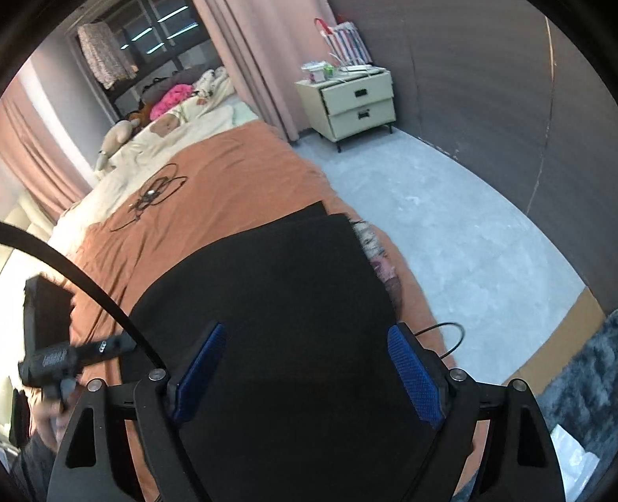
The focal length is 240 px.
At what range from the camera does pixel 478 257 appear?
0.704 metres

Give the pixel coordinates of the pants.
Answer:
(277, 294)

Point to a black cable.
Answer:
(151, 195)

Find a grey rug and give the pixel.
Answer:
[585, 377]

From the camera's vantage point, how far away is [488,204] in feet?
2.701

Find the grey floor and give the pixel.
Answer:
[447,231]

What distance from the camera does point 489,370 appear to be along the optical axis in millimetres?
478

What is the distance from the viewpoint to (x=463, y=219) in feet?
2.678

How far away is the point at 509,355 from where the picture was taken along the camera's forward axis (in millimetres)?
475

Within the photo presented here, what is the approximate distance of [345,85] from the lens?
40.86 inches

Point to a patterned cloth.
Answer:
[372, 251]

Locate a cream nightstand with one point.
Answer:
(356, 104)
